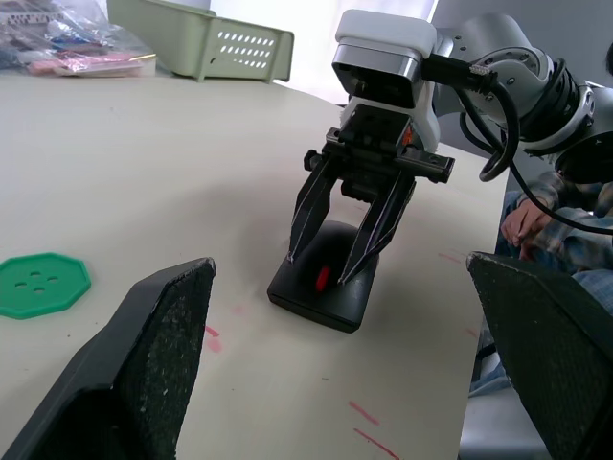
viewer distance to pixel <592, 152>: 29 cm
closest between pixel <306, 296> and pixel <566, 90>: pixel <306, 296>
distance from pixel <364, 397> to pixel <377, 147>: 14 cm
